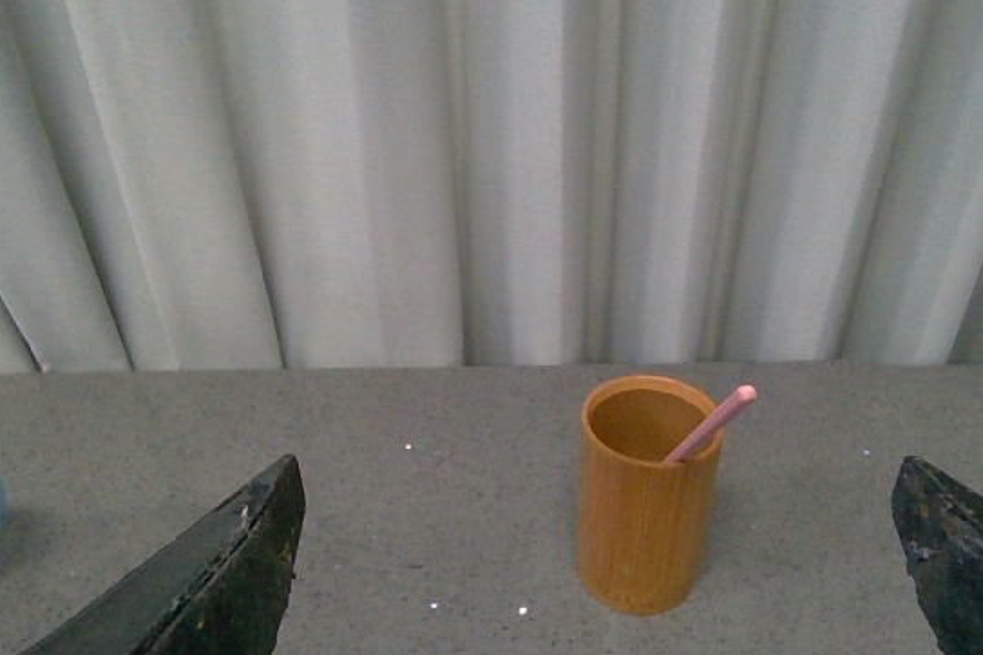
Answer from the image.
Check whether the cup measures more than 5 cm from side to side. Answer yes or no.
yes
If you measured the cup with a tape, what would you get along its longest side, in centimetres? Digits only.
14.7
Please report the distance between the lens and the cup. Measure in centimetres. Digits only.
39.8
